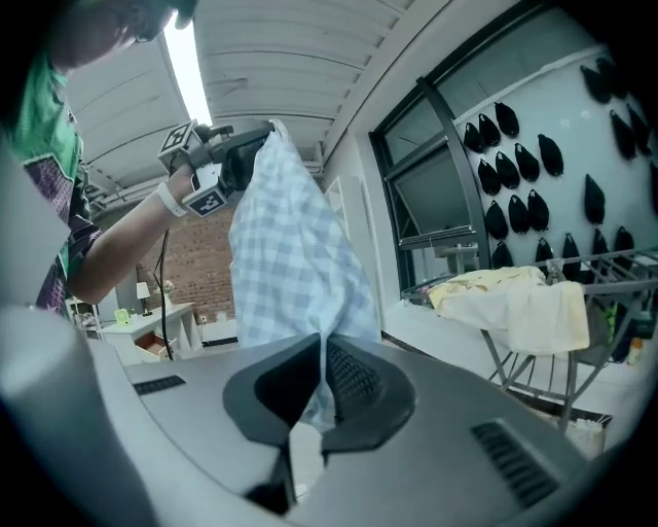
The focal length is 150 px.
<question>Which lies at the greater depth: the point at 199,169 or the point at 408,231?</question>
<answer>The point at 408,231</answer>
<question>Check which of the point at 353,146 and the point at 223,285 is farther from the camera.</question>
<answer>The point at 223,285</answer>
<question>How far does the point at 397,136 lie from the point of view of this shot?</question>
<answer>~151 centimetres</answer>
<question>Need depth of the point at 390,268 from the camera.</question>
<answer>~169 centimetres</answer>
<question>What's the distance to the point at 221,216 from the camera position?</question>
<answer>~210 centimetres</answer>
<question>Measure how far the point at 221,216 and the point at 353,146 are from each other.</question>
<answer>~213 centimetres</answer>
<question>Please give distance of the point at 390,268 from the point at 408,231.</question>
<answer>~51 centimetres</answer>
